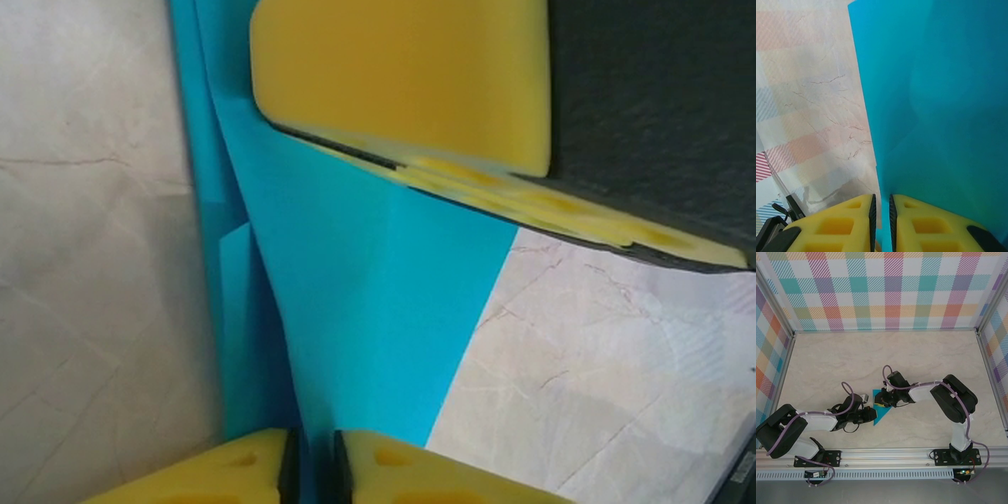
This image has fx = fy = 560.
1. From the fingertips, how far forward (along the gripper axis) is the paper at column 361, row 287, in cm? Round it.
2 cm
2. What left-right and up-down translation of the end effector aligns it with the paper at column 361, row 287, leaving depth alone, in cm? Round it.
1 cm right, 2 cm up
